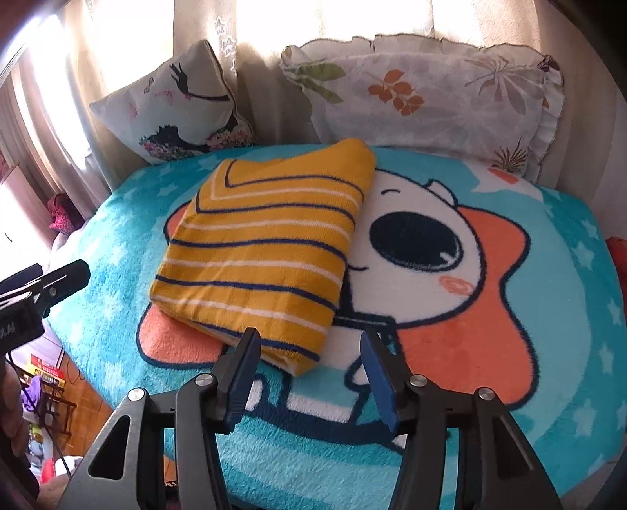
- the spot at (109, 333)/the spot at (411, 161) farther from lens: spot at (411, 161)
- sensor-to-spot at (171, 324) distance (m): 0.232
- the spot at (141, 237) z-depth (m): 0.347
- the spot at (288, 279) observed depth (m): 0.184
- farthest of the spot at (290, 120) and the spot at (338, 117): spot at (290, 120)
